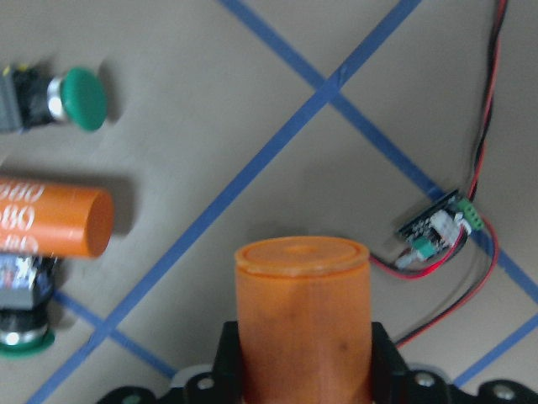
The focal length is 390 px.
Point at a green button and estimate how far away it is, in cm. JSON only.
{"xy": [82, 96], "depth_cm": 21.3}
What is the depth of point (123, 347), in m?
0.26
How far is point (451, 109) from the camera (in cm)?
23.6
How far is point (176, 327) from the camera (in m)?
0.26
